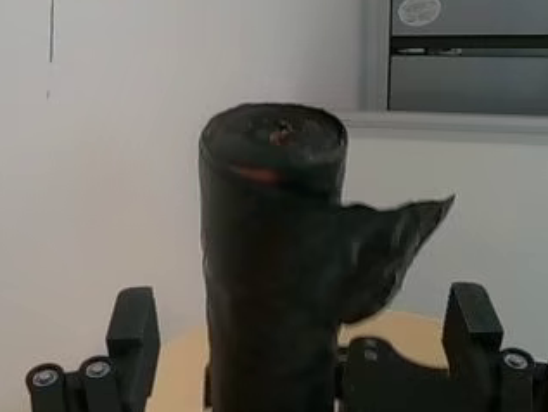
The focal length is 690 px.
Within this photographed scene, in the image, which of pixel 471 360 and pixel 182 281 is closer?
pixel 471 360

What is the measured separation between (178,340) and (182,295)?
0.133m

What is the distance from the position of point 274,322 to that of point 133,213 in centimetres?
48.9

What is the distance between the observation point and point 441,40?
3.467ft

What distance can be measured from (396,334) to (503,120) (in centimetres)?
31.7

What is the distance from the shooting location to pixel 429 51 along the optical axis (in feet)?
3.503

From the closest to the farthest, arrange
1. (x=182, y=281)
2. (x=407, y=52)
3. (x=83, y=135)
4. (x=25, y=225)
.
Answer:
(x=25, y=225)
(x=83, y=135)
(x=182, y=281)
(x=407, y=52)

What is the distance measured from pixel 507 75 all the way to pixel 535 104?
0.060 m

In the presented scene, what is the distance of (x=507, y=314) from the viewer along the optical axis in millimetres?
822

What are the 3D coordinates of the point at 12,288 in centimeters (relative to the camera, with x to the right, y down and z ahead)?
(-18.9, 6.0, 49.8)

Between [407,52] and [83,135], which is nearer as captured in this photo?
[83,135]

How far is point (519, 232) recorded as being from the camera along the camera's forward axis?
798 mm

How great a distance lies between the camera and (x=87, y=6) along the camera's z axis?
54.6cm

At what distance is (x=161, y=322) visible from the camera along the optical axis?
0.670 metres

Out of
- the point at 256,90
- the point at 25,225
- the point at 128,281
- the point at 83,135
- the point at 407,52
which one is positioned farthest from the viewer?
the point at 407,52

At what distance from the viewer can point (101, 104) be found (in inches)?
22.44

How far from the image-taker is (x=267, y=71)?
2.698 ft

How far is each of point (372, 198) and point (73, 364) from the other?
1.467 ft

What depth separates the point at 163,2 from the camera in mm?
633

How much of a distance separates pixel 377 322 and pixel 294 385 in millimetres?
485

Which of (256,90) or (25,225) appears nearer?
(25,225)

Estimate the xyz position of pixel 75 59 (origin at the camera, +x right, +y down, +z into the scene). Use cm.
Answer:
(-15.3, -11.2, 53.8)

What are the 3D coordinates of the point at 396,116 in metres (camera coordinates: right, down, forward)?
(0.151, -0.108, 0.842)
